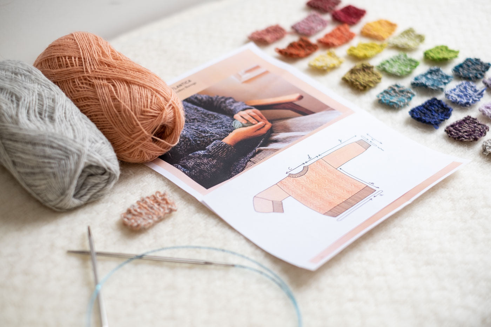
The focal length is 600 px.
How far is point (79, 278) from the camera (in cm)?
44.8
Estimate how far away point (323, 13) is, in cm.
68.6
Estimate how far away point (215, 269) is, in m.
0.45
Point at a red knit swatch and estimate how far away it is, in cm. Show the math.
Position in the image: (298, 48)
Opposite edges: (276, 51), (318, 45)
Apparent size = √((318 - 276)² + (51 - 45)²) = 42 px
Actual size ≈ 4.4 cm
Distance = focal length × actual size / apparent size = 600 × 4.4 / 42 = 62.9 cm
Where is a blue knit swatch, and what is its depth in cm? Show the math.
Position in the image: (431, 112)
Opposite edges: (409, 114), (451, 111)
Apparent size = √((451 - 409)² + (114 - 111)²) = 42 px
Actual size ≈ 3.9 cm
Distance = focal length × actual size / apparent size = 600 × 3.9 / 42 = 55.7 cm
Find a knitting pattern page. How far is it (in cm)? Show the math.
Position in the image: (291, 159)
Opposite edges: (170, 85), (411, 201)
Apparent size = √((411 - 170)² + (201 - 85)²) = 267 px
Actual size ≈ 23.1 cm
Distance = focal length × actual size / apparent size = 600 × 23.1 / 267 = 51.9 cm
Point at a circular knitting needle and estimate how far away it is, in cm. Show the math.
Position in the image: (153, 258)
Opposite edges: (67, 251), (234, 264)
Apparent size = √((234 - 67)² + (264 - 251)²) = 168 px
Actual size ≈ 12.8 cm
Distance = focal length × actual size / apparent size = 600 × 12.8 / 168 = 45.7 cm
